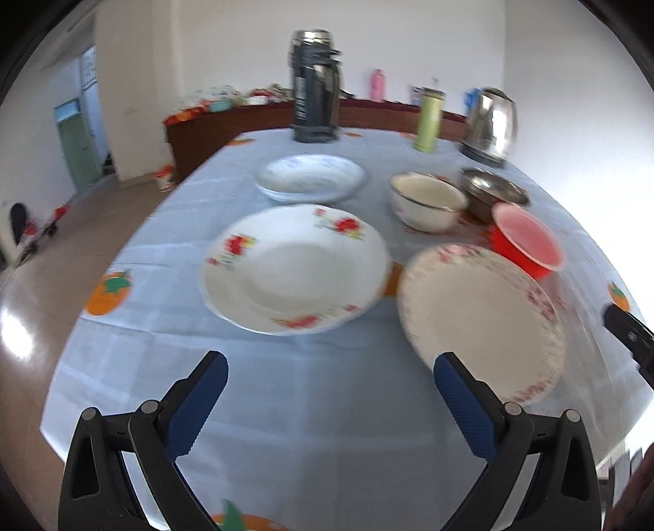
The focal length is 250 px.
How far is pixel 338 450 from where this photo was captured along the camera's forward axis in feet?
0.463

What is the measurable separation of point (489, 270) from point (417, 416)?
0.583ft

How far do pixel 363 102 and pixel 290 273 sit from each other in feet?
7.996

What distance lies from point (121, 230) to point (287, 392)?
276.1cm

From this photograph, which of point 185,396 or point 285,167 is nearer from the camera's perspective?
point 185,396

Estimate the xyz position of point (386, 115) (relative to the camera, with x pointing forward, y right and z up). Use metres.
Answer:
(1.875, 0.512, 1.498)

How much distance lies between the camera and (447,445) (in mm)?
138

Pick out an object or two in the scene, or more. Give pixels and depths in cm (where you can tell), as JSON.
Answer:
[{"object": "dark thermos", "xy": [314, 85], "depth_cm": 48.7}, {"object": "pink-rimmed floral plate", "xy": [482, 319], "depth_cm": 20.6}, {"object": "steel kettle", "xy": [490, 122], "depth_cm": 50.7}, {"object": "steel bowl", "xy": [490, 194]}, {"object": "green flask", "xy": [429, 119], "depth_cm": 51.7}, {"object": "cream bowl", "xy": [427, 200]}]

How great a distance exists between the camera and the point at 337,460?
0.136 meters

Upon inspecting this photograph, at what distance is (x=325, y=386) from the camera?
0.573 feet

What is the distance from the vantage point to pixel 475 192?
0.294 metres

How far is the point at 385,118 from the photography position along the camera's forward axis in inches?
74.52

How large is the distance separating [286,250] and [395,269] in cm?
12.2

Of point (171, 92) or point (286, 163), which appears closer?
point (286, 163)

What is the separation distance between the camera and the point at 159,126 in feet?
7.132

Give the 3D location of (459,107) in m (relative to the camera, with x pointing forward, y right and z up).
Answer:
(1.958, 1.405, 1.878)

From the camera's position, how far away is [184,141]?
2035mm

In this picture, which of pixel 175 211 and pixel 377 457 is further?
pixel 175 211
